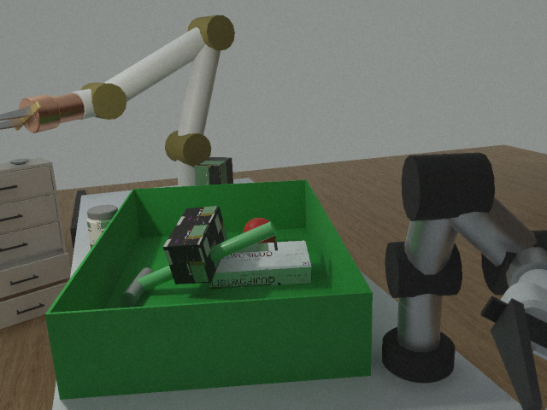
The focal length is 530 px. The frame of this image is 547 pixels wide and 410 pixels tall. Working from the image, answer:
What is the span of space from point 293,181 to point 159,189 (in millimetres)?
308

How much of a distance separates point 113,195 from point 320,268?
854mm

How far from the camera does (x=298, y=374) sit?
689mm

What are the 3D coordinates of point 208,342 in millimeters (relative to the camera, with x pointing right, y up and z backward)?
(-82, -173, -666)

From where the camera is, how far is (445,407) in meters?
0.633

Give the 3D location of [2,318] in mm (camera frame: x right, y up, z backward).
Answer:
(-1311, -547, -2564)

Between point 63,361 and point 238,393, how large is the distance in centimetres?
22.1

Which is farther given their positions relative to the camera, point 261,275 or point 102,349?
point 261,275

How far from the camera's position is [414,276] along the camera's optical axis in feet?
2.117

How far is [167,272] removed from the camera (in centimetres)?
92.5

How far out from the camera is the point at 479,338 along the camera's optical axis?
2368mm

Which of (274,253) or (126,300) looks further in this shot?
(274,253)

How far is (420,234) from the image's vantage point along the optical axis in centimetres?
60.9

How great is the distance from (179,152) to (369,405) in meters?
0.839

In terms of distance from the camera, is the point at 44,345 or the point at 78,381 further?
the point at 44,345

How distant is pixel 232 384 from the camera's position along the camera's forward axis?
26.99 inches

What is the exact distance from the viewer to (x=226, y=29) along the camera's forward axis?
4.275ft
